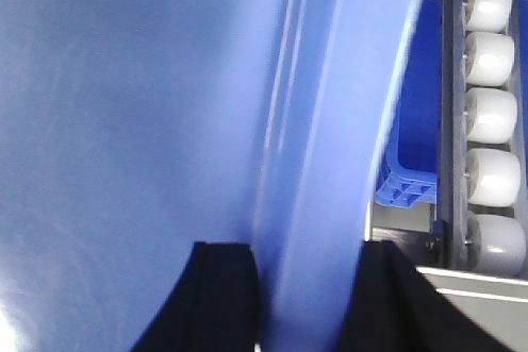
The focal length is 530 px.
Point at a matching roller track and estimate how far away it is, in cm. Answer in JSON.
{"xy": [492, 119], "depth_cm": 27.0}
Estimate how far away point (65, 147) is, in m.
0.168
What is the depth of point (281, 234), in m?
0.097
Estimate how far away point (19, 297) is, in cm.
16.6
